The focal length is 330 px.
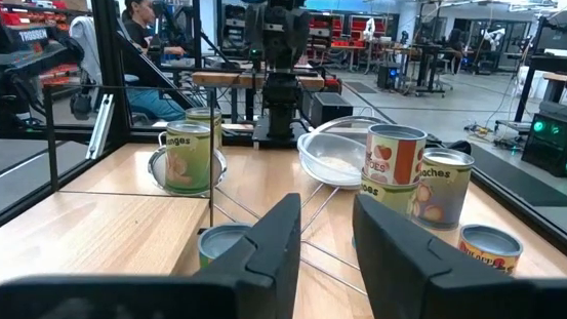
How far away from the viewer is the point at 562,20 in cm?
346.7

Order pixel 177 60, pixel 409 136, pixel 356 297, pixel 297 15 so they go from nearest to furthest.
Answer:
pixel 356 297, pixel 409 136, pixel 297 15, pixel 177 60

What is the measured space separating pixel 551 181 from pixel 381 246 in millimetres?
3863

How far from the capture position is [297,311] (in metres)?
0.314

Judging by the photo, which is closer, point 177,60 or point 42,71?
point 42,71

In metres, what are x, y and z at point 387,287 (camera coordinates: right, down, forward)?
(0.024, 0.030, 0.077)

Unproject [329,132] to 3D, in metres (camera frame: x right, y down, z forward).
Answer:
(0.093, -0.053, 0.658)

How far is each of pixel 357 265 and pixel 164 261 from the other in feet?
0.681

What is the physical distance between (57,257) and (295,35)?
0.429 m

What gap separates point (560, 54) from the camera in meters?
3.463

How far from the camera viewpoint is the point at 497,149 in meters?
3.779

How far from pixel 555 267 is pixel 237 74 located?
1.945m

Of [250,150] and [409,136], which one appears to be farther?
[250,150]

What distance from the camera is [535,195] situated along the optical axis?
2728mm

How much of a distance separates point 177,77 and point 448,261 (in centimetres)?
237.5

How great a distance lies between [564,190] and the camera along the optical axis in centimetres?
282.4

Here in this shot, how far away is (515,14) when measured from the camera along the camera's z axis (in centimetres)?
474.3

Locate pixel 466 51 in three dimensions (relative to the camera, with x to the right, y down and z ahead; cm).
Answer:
(284.5, -167.5, 500.4)

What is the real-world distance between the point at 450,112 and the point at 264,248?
5195mm

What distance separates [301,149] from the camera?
568mm

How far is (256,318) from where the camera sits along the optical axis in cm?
4.6

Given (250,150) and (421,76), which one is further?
(421,76)

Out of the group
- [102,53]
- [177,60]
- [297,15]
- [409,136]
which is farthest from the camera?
[177,60]
